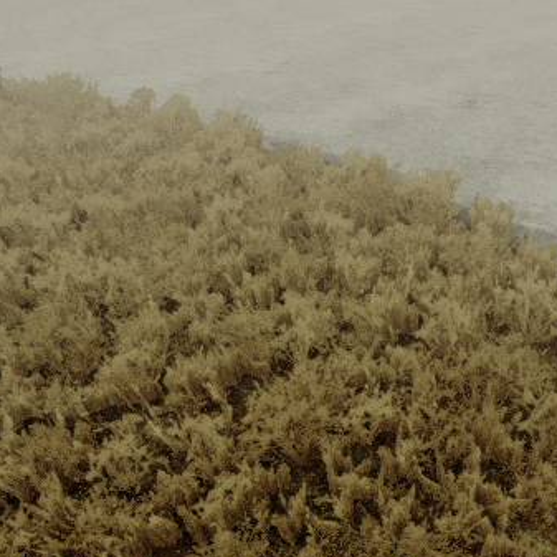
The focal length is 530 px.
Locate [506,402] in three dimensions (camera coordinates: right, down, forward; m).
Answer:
(1.88, 1.03, 4.06)

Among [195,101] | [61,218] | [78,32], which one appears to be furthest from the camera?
[78,32]

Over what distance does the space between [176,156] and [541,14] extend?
1301cm

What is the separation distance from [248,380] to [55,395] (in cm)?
155

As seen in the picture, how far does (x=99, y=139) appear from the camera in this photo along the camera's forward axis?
9.26 meters

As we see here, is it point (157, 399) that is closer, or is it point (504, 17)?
point (157, 399)

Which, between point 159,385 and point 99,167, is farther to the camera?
point 99,167

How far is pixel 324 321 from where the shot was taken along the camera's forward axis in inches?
197

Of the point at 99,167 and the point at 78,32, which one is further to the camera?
the point at 78,32

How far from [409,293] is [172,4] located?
22.7 m

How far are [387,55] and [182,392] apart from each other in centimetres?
1128

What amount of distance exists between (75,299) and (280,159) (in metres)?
3.26

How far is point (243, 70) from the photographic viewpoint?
44.4ft

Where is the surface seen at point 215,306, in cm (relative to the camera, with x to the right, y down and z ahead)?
(-60, 31, 558)

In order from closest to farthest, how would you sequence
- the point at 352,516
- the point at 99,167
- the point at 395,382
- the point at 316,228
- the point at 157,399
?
1. the point at 352,516
2. the point at 395,382
3. the point at 157,399
4. the point at 316,228
5. the point at 99,167

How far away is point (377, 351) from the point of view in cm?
474

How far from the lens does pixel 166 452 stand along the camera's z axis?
14.1 ft

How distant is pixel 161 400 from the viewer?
4.78 m

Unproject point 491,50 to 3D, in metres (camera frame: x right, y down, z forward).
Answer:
(5.18, -5.47, 12.48)

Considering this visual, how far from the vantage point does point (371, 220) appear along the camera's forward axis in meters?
6.35

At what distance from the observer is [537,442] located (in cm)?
341

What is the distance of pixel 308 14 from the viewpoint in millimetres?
18816

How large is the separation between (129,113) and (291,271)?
6170mm
